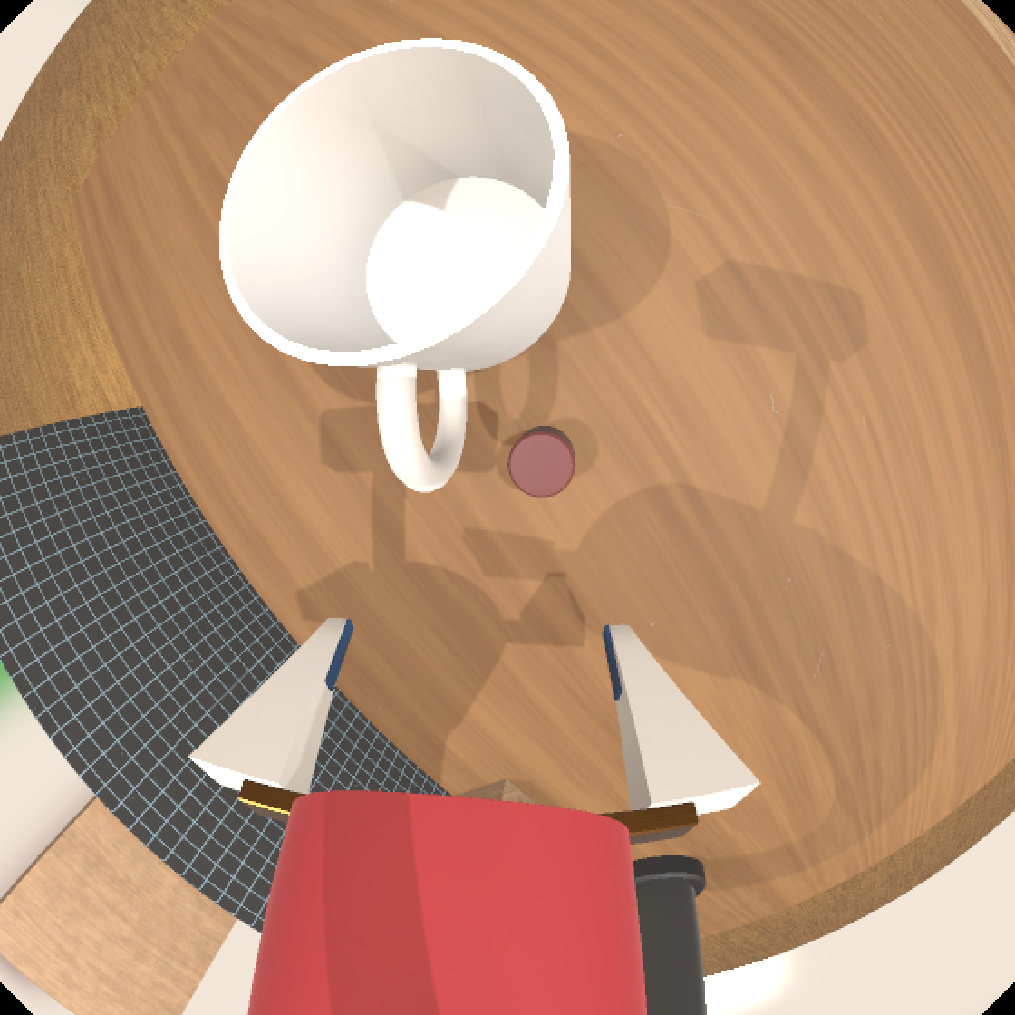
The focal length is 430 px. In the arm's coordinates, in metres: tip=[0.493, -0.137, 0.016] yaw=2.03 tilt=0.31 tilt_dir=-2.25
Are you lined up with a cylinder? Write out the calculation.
Cylinder: pixel (542, 461)
Where the gripper would land: (505, 552)
Error right in the image: about 0.016 m
Error up in the image: about 0.044 m
Image right, in the arm's axes = (cos(yaw), sin(yaw)) = (cos(2.03), sin(2.03)) = (-0.443, 0.896)
Image up, in the arm's axes = (-sin(yaw), cos(yaw)) = (-0.896, -0.443)
Move = error right * image right + error up * image up = 0.016 * (-0.443, 0.896) + 0.044 * (-0.896, -0.443) = (-0.047, -0.005) m
Target = tip + move = (0.493, -0.137) + (-0.047, -0.005) = (0.446, -0.142) m
Length of the move = sqrt((-0.047)^2 + (-0.005)^2) = 0.047 m
Lined up (within 0.02 m)? 0.047 >= 0.02, so no
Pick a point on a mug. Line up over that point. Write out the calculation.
Mug: pixel (405, 229)
Where the gripper would land: (505, 552)
Error right in the image: about -0.043 m
Error up in the image: about 0.139 m
Image right, in the arm's axes = (cos(yaw), sin(yaw)) = (cos(2.03), sin(2.03)) = (-0.443, 0.896)
Image up, in the arm's axes = (-sin(yaw), cos(yaw)) = (-0.896, -0.443)
Move = error right * image right + error up * image up = -0.043 * (-0.443, 0.896) + 0.139 * (-0.896, -0.443) = (-0.105, -0.100) m
Target = tip + move = (0.493, -0.137) + (-0.105, -0.100) = (0.388, -0.237) m
Length of the move = sqrt((-0.105)^2 + (-0.100)^2) = 0.145 m
Lined up before moving (within 0.02 m)? 0.145 >= 0.02, so no
